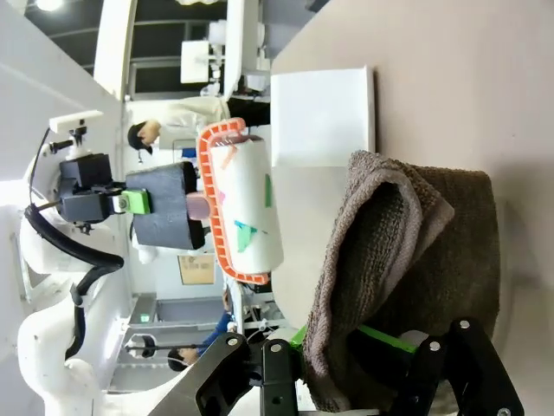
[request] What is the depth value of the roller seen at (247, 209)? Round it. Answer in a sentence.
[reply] The camera is 23cm from the roller seen at (247, 209).
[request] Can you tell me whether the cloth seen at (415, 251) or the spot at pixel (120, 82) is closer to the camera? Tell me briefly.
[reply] The cloth seen at (415, 251), I think.
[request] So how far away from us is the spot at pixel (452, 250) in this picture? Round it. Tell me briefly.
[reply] 14cm from the camera.
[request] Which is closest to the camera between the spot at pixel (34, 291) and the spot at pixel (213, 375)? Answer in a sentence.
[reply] The nearer one is the spot at pixel (213, 375).
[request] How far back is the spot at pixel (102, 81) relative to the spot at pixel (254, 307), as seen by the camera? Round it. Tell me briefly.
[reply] Roughly 243cm farther from the camera.
